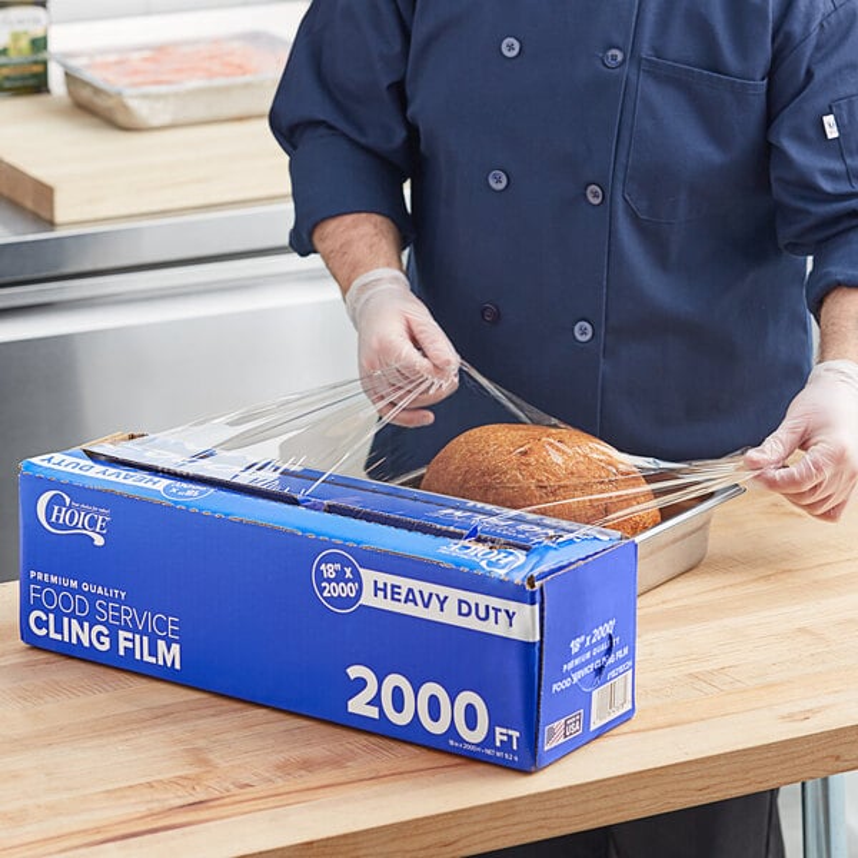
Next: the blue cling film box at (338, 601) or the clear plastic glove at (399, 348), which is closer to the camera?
Comparing how far the blue cling film box at (338, 601) and the clear plastic glove at (399, 348) are from the camera, the nearer is the blue cling film box.
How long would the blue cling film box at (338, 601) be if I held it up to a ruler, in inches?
Physically, the blue cling film box at (338, 601) is about 18.1 inches in length.
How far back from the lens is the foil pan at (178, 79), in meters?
From the viewpoint of this photo, the foil pan at (178, 79) is 3.498 meters away.
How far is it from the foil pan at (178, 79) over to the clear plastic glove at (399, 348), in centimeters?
Measured point to point, the foil pan at (178, 79) and the clear plastic glove at (399, 348) are 120.3 centimeters apart.
